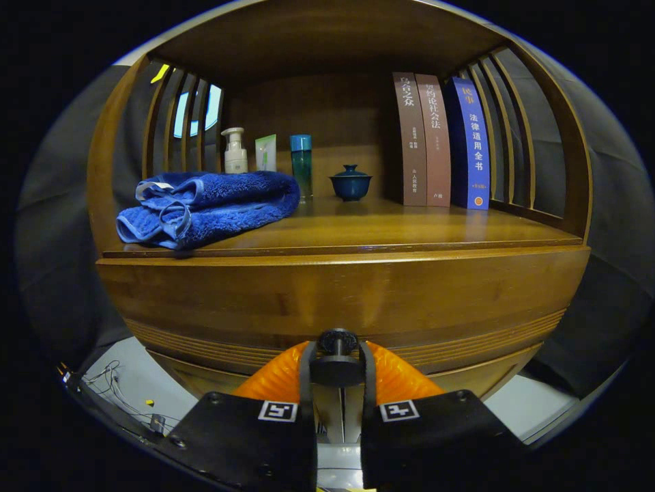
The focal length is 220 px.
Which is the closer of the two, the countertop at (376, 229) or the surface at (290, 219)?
countertop at (376, 229)
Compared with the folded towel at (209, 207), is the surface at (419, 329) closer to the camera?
yes
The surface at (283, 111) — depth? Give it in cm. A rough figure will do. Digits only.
41
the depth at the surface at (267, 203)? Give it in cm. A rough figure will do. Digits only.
23
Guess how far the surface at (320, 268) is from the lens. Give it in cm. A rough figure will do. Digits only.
12
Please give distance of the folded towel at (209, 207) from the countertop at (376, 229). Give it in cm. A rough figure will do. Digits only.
14
